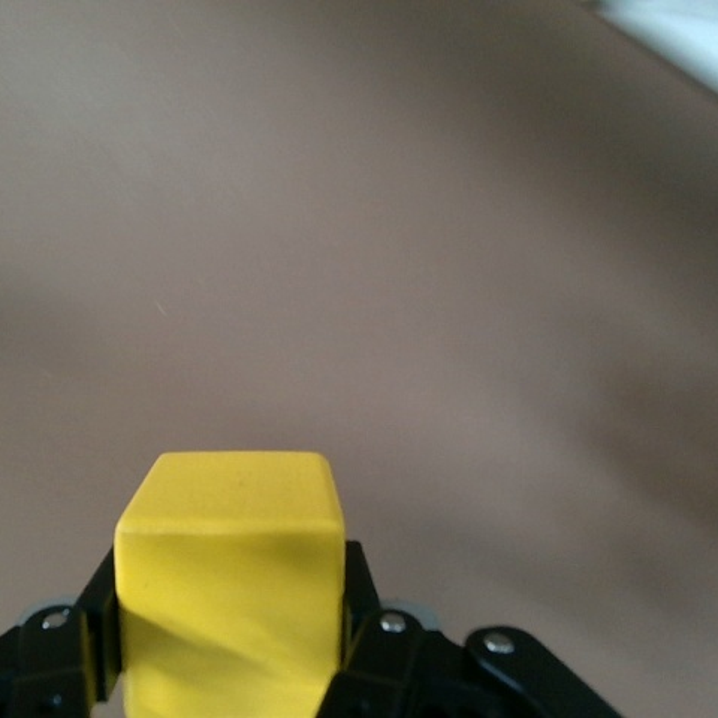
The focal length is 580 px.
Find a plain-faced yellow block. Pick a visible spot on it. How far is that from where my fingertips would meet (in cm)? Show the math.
Where the fingertips would meet: at (242, 572), depth ~ 16.4 cm
Plain-faced yellow block: at (232, 539), depth ~ 12.5 cm
Forward = object depth - fingertip depth = 12.5 - 16.4 = -3.9 cm
Right of the fingertips ~ 0.0 cm
Down from the fingertips ~ -2.1 cm
Total distance = sqrt(forward**2 + right**2 + down**2) = sqrt((-3.9)**2 + 0.0**2 + (-2.1)**2) = 4.4 cm
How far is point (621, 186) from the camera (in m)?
0.393
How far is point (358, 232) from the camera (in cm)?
39.8
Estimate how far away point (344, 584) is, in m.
0.132
